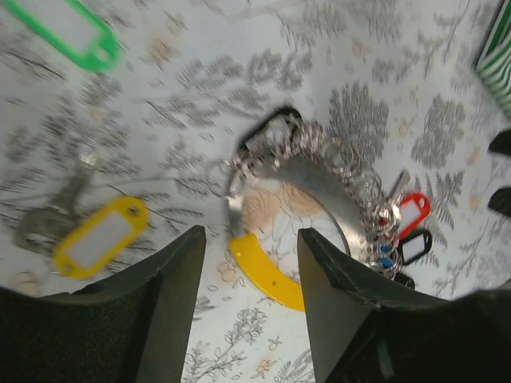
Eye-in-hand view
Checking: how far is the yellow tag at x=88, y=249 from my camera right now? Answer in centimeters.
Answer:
15.2 cm, roughly.
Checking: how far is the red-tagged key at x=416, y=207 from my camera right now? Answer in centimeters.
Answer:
24.6 cm, roughly.
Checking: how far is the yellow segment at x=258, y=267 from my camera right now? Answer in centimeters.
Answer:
19.0 cm, roughly.
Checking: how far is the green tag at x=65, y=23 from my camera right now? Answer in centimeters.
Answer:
13.5 cm, roughly.
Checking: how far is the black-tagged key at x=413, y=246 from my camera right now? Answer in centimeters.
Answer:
25.1 cm, roughly.
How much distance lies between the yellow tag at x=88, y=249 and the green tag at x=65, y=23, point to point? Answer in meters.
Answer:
Just about 0.104 m.
